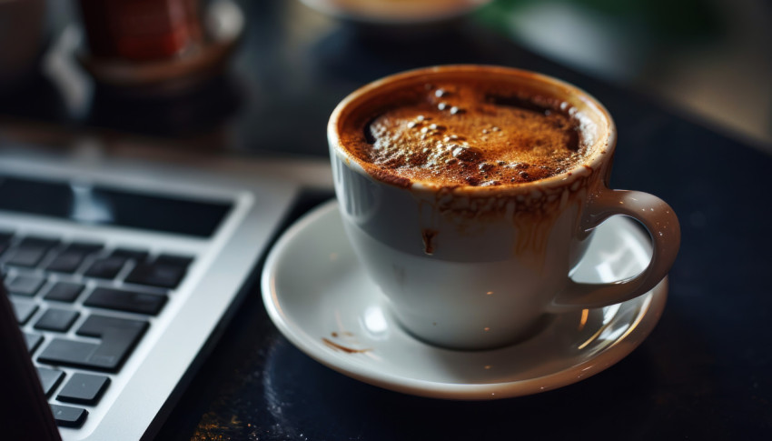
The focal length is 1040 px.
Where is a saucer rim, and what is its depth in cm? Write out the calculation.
Location: (446, 387)
Edges: (269, 314), (620, 360)
Apparent size = √((620 - 269)² + (360 - 314)²) = 354 px
Actual size ≈ 10.9 cm
Depth = focal length × actual size / apparent size = 1040 × 10.9 / 354 = 32.0 cm
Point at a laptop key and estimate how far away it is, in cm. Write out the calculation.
Location: (97, 352)
Edges: (38, 360), (146, 329)
Apparent size = √((146 - 38)² + (360 - 329)²) = 112 px
Actual size ≈ 3.7 cm
Depth = focal length × actual size / apparent size = 1040 × 3.7 / 112 = 34.4 cm
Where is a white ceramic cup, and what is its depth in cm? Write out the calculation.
Location: (490, 229)
Edges: (343, 215), (678, 243)
Apparent size = √((678 - 343)² + (243 - 215)²) = 336 px
Actual size ≈ 10.6 cm
Depth = focal length × actual size / apparent size = 1040 × 10.6 / 336 = 32.8 cm
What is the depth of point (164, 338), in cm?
34.5
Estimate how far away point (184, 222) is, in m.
0.412
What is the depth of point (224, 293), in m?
0.366
